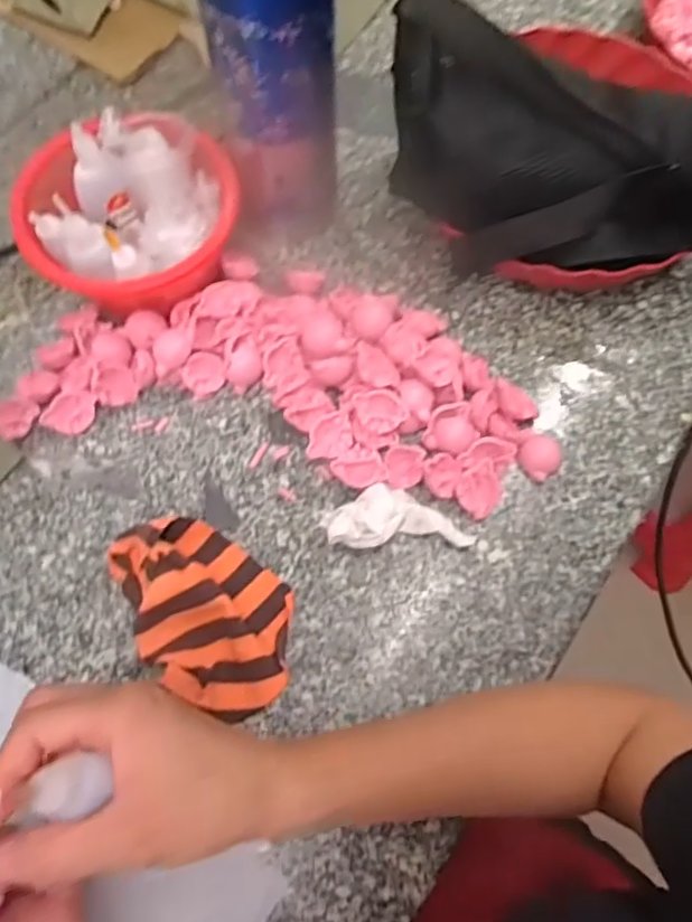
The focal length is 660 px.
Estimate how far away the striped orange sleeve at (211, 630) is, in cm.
40.8
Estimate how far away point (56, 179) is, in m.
0.43
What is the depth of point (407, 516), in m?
0.42
